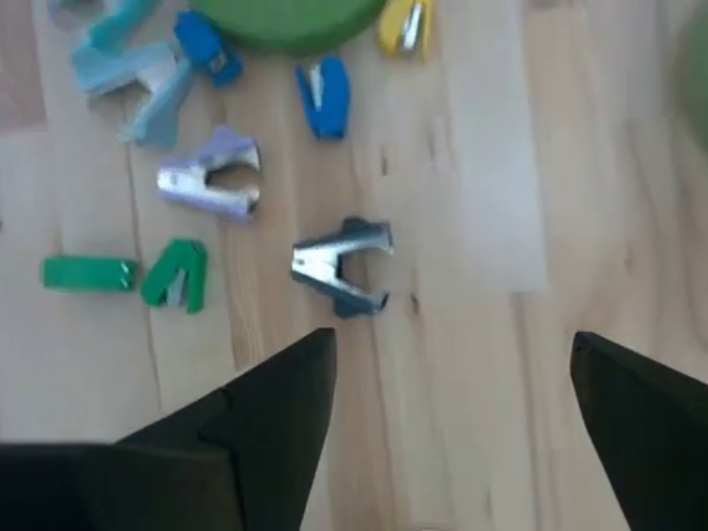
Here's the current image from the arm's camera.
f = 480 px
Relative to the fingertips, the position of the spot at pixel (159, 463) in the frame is lower.
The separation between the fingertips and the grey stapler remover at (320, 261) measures 15cm.
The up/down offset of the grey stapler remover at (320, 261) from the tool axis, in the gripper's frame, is 3cm down.
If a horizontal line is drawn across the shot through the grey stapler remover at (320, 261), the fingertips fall below it.
